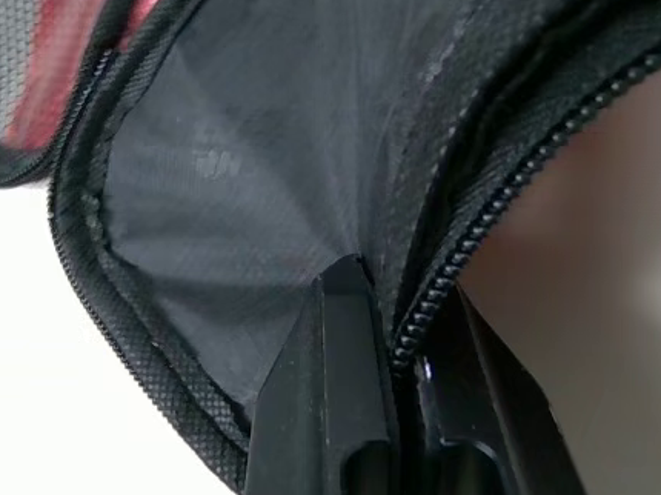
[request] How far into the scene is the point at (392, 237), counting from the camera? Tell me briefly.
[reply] Roughly 7.5 cm.
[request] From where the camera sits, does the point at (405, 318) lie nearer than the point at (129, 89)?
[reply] Yes.
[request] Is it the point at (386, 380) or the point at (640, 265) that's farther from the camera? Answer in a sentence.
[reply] The farther one is the point at (640, 265).
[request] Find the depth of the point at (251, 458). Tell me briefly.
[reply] 6.1 cm, roughly.
